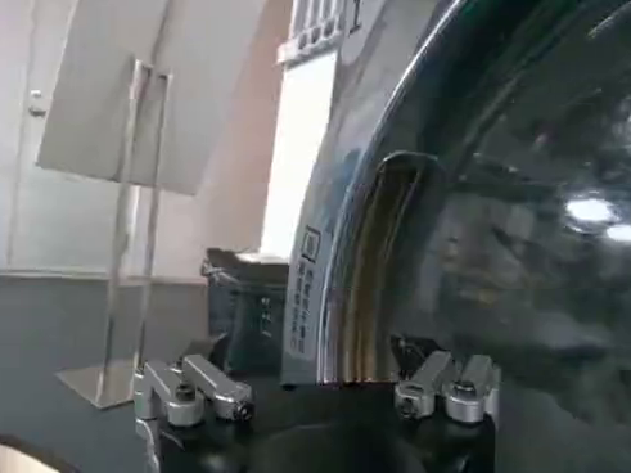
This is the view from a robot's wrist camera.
Question: Estimate the distance from the camera to the spot at column 147, row 55.
[A] 2 ft
[B] 4 ft
[C] 1 ft
[D] 7 ft
Answer: B

Question: Which one is less deep in the scene, the spot at column 208, row 82 or the spot at column 111, row 75?
[A] the spot at column 208, row 82
[B] the spot at column 111, row 75
Answer: B

Question: Say the depth of the spot at column 278, row 269.
[A] 1 ft
[B] 3 ft
[C] 2 ft
[D] 5 ft
Answer: D

Question: Camera distance of the spot at column 118, row 97?
[A] 4 ft
[B] 8 ft
[C] 6 ft
[D] 3 ft
Answer: A

